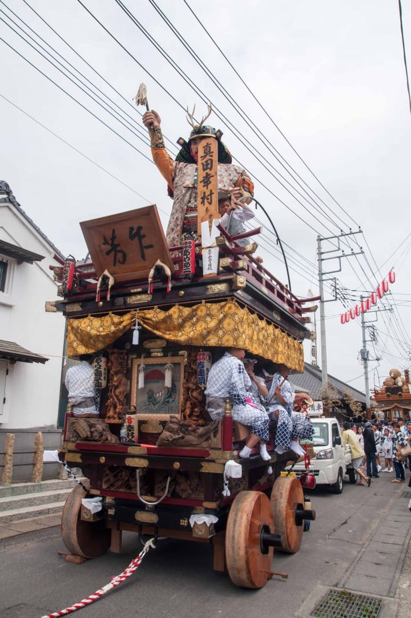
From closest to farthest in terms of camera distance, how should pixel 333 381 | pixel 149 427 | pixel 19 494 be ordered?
pixel 149 427, pixel 19 494, pixel 333 381

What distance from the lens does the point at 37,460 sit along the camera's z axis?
9289 millimetres

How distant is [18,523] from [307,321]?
20.4 feet

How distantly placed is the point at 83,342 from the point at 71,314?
486 millimetres

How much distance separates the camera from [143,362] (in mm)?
5938

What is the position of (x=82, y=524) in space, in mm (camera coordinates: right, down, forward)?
(-1533, 2685, 5383)

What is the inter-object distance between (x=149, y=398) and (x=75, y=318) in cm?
157

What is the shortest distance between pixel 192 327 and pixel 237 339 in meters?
0.58

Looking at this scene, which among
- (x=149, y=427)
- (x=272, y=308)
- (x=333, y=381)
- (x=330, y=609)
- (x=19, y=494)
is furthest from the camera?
(x=333, y=381)

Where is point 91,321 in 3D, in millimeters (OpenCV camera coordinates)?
(-1548, 167, 5871)

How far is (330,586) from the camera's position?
190 inches

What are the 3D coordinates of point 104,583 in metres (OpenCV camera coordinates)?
(-1.12, 3.03, 4.76)

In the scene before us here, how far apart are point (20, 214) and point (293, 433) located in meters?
8.45

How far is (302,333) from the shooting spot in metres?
8.10

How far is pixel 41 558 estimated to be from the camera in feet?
18.4

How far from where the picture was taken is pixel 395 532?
745 cm

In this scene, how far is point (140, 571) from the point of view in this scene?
5195 millimetres

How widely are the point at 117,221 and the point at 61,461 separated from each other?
3.19m

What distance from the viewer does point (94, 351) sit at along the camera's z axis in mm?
5945

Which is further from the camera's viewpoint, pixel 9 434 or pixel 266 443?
pixel 9 434

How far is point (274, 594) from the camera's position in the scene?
180 inches

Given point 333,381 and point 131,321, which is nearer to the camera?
point 131,321

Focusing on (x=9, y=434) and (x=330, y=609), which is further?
(x=9, y=434)
